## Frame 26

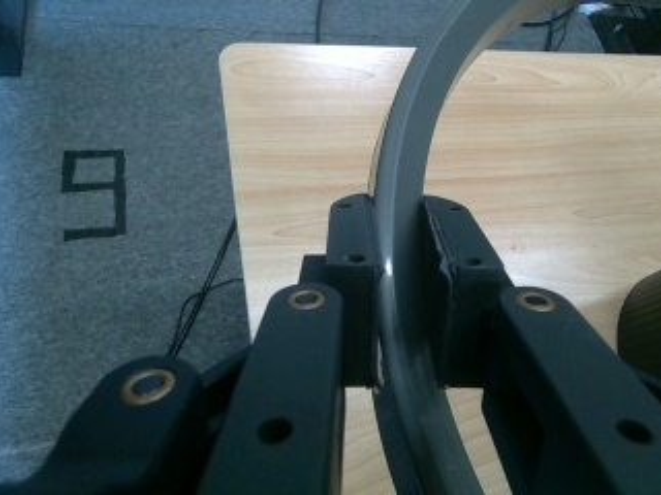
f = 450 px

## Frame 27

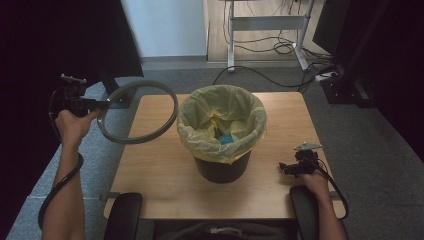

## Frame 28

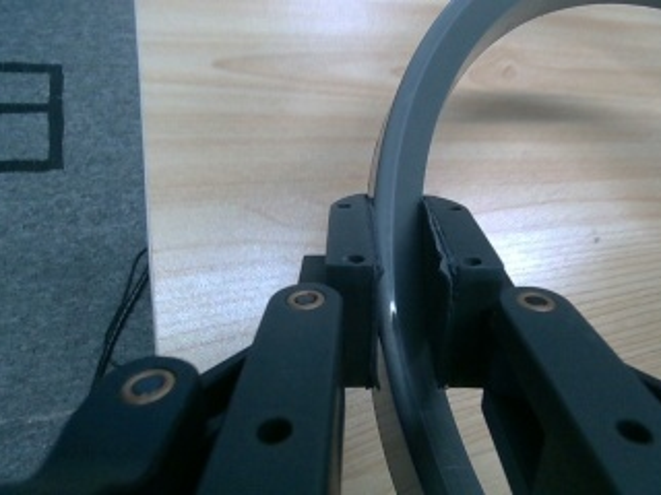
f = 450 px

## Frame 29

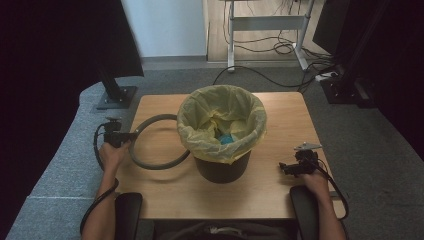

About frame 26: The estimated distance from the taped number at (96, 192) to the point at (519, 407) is one thousand one hundred three millimetres.
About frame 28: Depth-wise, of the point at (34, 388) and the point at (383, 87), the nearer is the point at (383, 87).
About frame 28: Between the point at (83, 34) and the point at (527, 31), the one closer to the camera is the point at (527, 31).
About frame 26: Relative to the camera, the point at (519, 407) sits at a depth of seventy-two millimetres.
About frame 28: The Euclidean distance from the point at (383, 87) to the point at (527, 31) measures ninety-seven millimetres.
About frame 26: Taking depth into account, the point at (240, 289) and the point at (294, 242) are six hundred fifty-two millimetres apart.
